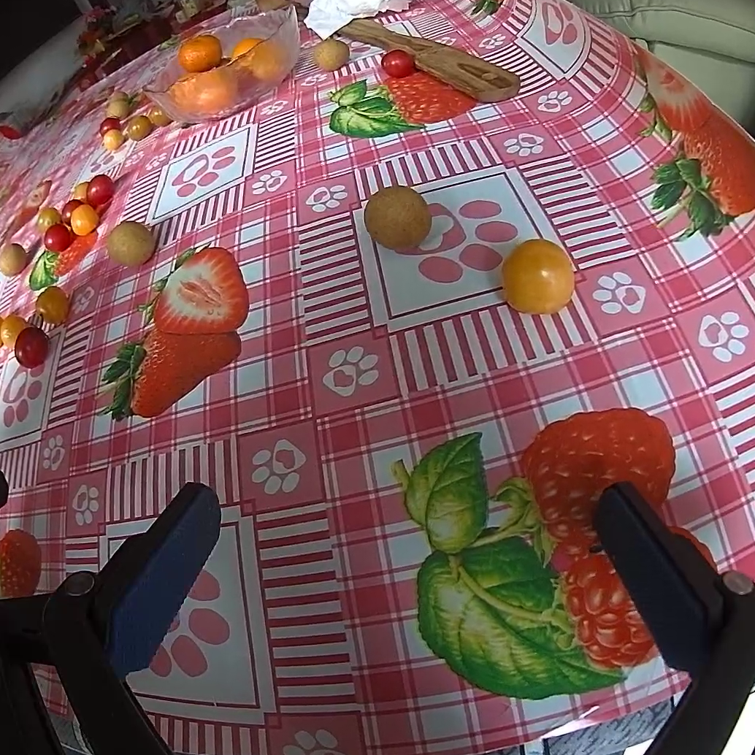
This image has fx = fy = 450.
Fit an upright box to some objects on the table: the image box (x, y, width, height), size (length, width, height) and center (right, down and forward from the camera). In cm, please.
- yellow tomato: [502, 239, 73, 75], [2.2, 1.8, 1.9], [5.1, -3.0, 13.6] cm

